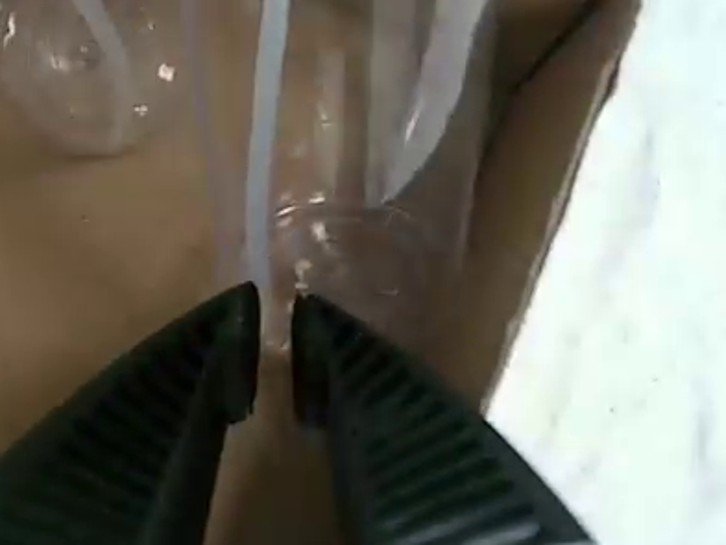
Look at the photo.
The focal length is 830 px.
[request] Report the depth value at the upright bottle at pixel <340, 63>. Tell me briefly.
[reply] The upright bottle at pixel <340, 63> sits 17.5cm from the camera.
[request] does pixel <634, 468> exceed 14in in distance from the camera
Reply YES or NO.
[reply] NO
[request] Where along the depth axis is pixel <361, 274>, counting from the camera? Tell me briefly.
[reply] The z-distance from the camera to pixel <361, 274> is 16.9cm.
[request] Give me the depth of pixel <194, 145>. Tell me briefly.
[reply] Relative to the camera, pixel <194, 145> sits at a depth of 17.4cm.
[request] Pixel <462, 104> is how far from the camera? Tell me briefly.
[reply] Pixel <462, 104> lies at roughly 17.3cm from the camera.
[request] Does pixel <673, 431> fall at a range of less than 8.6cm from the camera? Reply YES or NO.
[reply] NO
